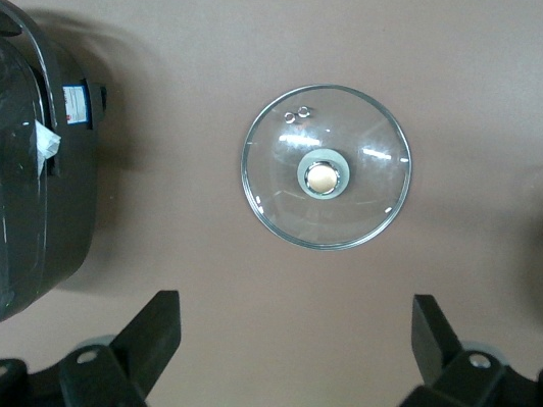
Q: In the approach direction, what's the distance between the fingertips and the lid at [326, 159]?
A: 14.1in
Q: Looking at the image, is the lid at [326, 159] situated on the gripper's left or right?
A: Right
